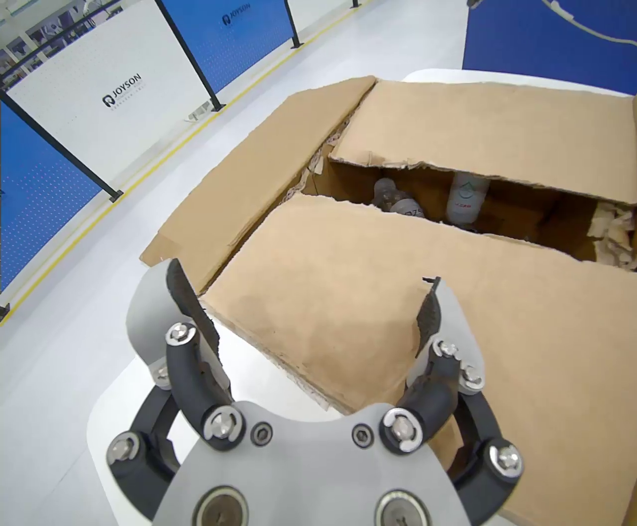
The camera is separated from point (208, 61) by 225.6 centimetres.
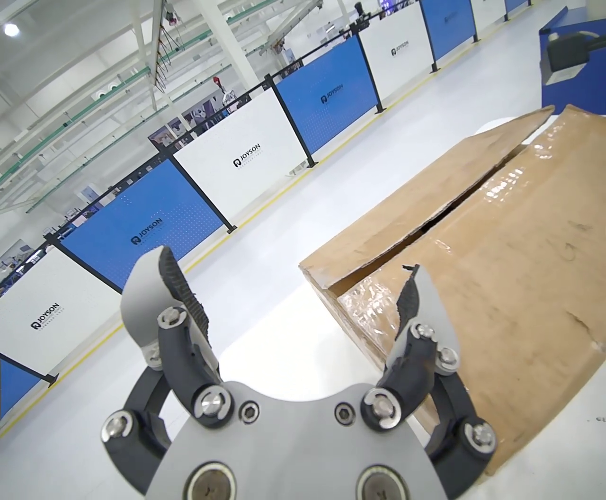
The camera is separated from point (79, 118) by 633.6 centimetres.
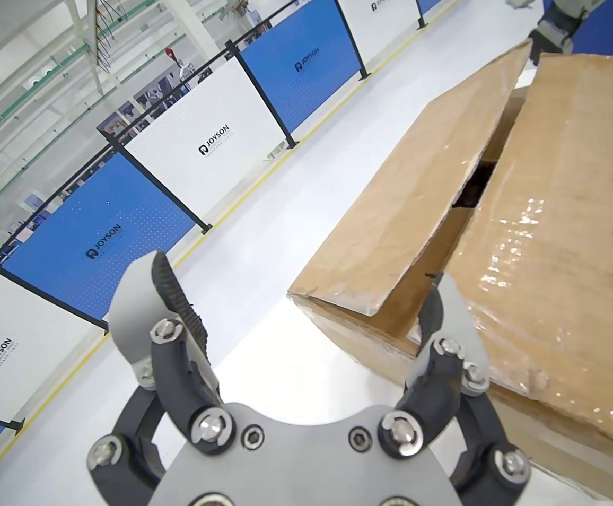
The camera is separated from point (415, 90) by 232.0 centimetres.
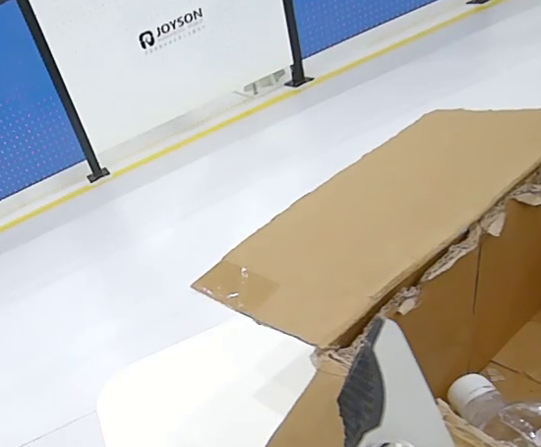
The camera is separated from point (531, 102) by 239.0 centimetres.
